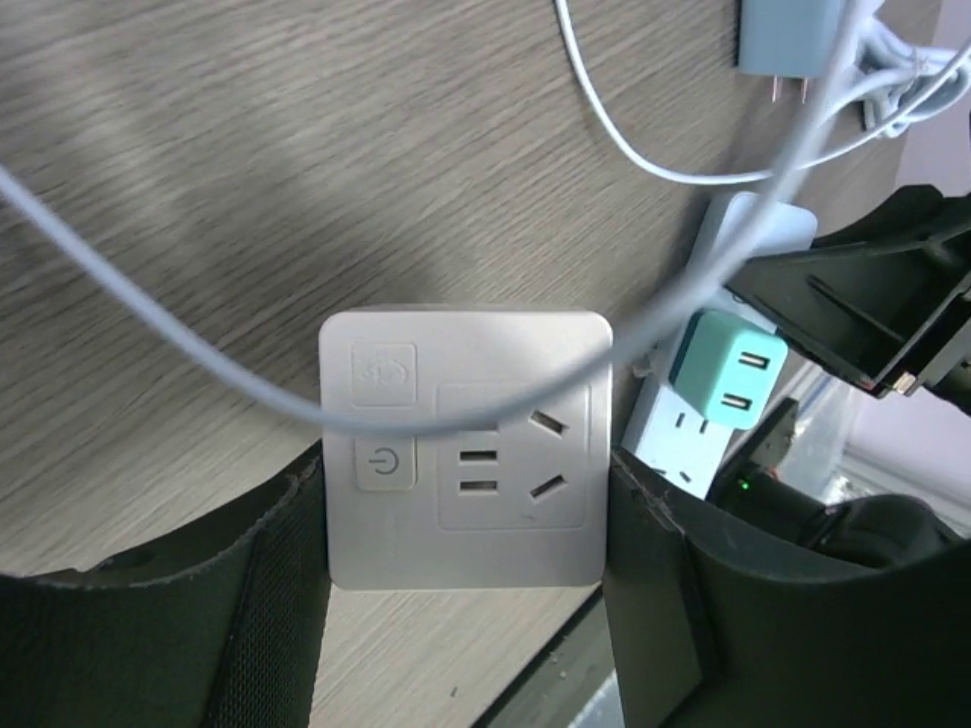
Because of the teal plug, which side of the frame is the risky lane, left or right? right
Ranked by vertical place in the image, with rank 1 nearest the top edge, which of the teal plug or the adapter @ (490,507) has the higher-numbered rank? the adapter
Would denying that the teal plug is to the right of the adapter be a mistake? yes
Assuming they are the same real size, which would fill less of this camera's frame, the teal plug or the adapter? the teal plug
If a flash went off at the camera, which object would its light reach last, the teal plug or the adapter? the teal plug
